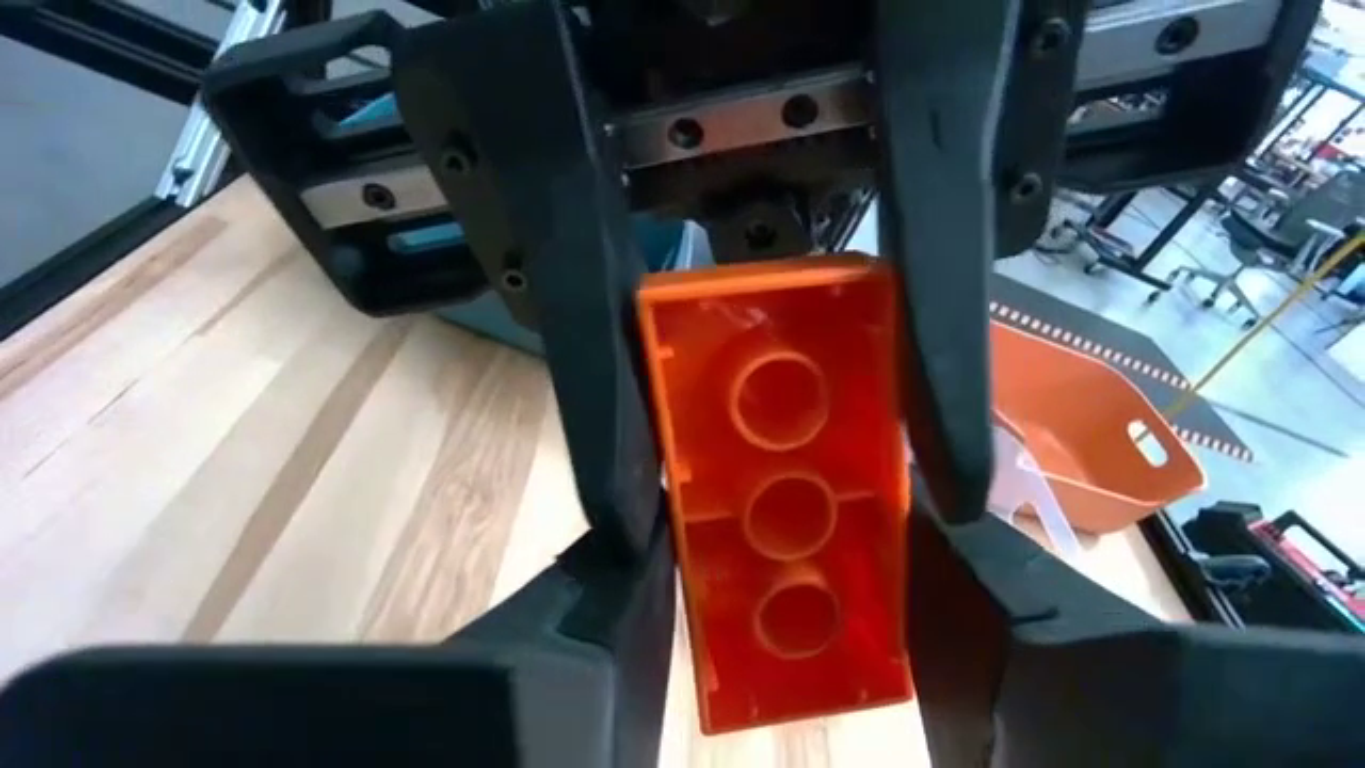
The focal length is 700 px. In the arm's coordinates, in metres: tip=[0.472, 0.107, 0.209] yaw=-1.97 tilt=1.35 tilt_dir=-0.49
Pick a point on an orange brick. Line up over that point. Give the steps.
Orange brick: pixel (779, 502)
Where the gripper would land: (761, 505)
Offset right in the picture ≈ -0.003 m
Offset up in the picture ≈ -0.012 m
Picture right, in the arm's axes = (cos(yaw), sin(yaw)) = (cos(-1.97), sin(-1.97)) = (-0.389, -0.921)
Picture up, in the arm's axes = (-sin(yaw), cos(yaw)) = (0.921, -0.389)
Move = offset right * picture right + offset up * picture up = -0.003 * (-0.389, -0.921) + (-0.012) * (0.921, -0.389) = (-0.010, 0.007) m
New position = tip + move = (0.472, 0.107) + (-0.010, 0.007) = (0.462, 0.114) m
Length of the move = sqrt((-0.010)^2 + 0.007^2) = 0.012 m
Lined up before the move (within 0.02 m)? 0.012 < 0.02, so yes
